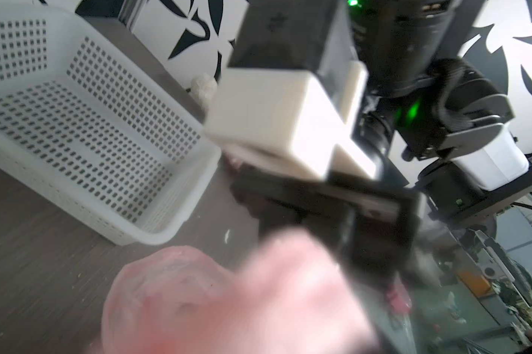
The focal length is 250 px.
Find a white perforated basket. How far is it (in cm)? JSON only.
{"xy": [12, 76], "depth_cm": 38.5}
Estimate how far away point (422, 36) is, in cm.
12.5
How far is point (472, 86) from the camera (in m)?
0.18
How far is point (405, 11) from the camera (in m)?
0.12
